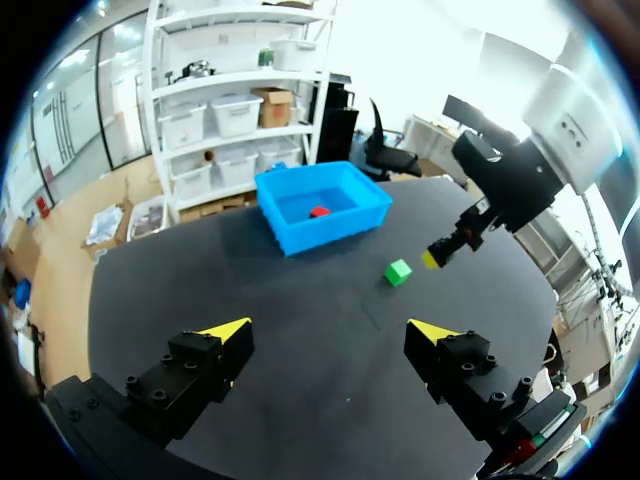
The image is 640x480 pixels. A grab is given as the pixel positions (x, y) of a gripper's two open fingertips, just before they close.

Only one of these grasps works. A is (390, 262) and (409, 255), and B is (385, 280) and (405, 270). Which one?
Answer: B

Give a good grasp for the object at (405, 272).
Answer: [[387, 264], [406, 286]]

